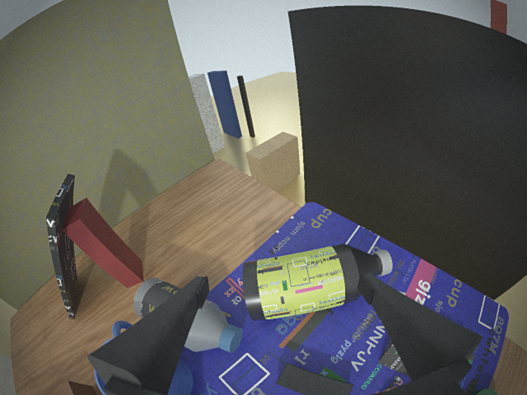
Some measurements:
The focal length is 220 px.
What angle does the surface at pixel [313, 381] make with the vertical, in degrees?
90

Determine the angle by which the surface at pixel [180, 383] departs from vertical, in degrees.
0

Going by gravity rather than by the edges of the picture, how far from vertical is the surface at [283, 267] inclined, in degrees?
80

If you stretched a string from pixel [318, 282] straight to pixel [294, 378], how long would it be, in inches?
4.1

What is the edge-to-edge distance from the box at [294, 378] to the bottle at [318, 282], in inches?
2.0

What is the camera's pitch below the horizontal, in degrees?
43

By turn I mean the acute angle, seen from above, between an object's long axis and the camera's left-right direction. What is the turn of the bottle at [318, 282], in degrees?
5

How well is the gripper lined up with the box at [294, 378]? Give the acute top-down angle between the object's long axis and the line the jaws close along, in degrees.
26

